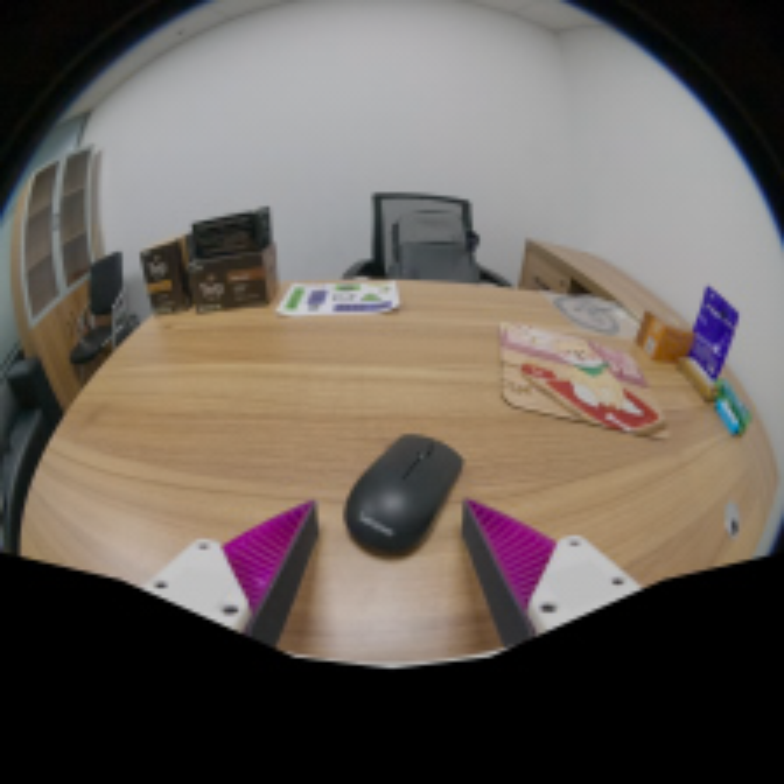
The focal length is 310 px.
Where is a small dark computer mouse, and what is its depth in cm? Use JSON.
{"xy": [393, 505], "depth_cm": 18.3}
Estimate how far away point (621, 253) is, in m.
1.053
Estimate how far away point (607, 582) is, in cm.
6.2
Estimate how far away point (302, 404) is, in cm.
29.8
